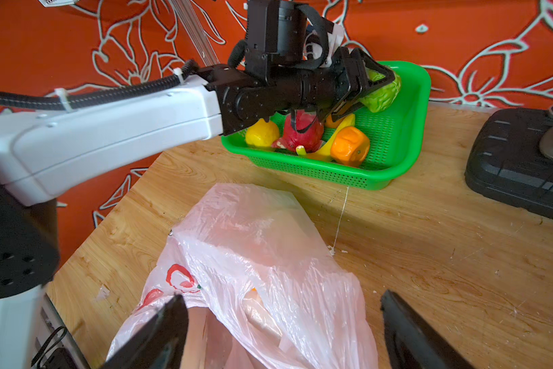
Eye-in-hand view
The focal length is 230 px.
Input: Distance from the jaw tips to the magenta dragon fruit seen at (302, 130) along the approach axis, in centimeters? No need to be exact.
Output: 36
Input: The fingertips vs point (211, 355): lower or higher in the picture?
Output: higher
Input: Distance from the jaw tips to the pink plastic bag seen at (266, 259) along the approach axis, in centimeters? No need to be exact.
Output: 10
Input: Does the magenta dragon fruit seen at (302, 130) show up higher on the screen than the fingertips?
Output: yes
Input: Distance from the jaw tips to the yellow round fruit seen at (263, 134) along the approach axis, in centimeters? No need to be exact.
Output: 41
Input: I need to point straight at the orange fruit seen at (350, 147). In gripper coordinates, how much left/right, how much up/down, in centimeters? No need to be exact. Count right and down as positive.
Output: [12, 5]
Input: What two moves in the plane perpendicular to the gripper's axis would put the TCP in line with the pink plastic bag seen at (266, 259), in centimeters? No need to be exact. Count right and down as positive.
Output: [-2, 8]
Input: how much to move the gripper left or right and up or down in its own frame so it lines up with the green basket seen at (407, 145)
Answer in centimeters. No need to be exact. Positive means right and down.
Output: [20, 4]
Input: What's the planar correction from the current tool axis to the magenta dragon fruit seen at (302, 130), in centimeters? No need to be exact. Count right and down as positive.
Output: [4, 4]
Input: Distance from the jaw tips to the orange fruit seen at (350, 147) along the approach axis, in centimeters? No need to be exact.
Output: 32
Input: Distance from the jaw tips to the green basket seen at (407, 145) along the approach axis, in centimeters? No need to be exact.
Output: 27
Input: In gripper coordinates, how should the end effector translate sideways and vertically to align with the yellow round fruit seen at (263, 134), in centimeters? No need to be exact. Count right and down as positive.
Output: [-4, 6]
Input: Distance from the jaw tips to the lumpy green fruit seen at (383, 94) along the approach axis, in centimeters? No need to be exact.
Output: 33
